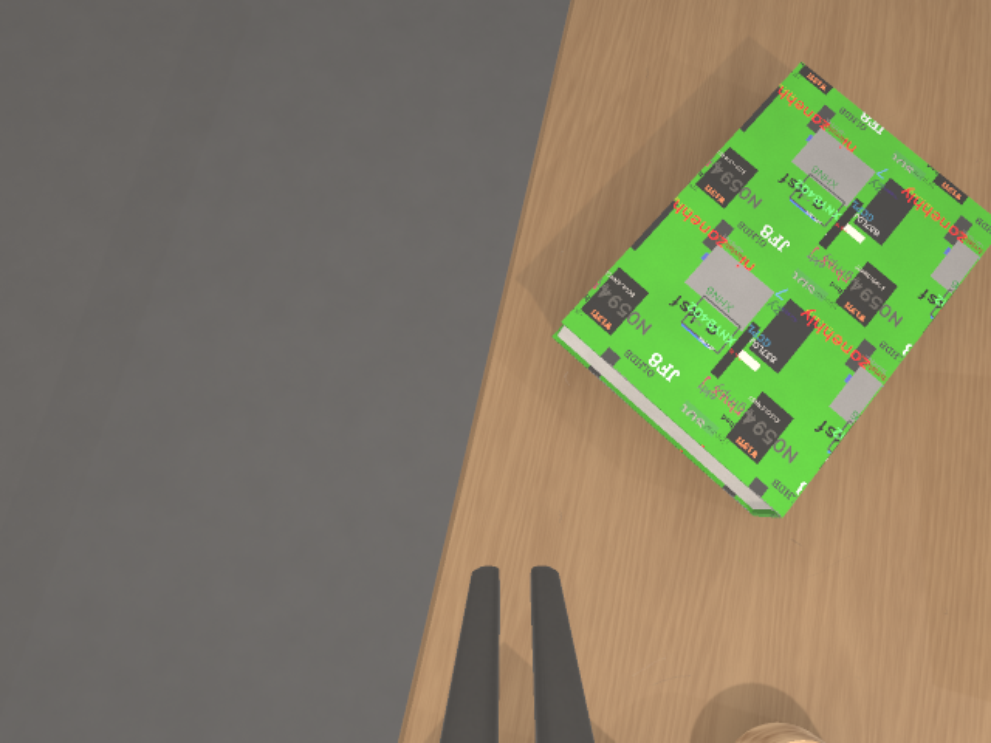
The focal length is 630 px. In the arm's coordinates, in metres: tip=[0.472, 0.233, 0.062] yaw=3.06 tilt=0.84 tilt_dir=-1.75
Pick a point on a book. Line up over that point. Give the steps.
Book: at (779, 291)
Where the gripper would land if lowered straight down: (476, 532)
Error right in the picture ≈ 0.128 m
Error up in the picture ≈ 0.100 m
Picture right, in the arm's axes = (cos(yaw), sin(yaw)) = (cos(3.06), sin(3.06)) = (-0.997, 0.082)
Picture up, in the arm's axes = (-sin(yaw), cos(yaw)) = (-0.082, -0.997)
Move = error right × picture right + error up × picture up = 0.128 × (-0.997, 0.082) + 0.100 × (-0.082, -0.997) = (-0.136, -0.089) m
Goal = tip + move = (0.472, 0.233) + (-0.136, -0.089) = (0.336, 0.144) m
Distance to move = √((-0.136)² + (-0.089)²) = 0.163 m
Lined up before moving (within 0.02 m)? 0.163 ≥ 0.02, so no
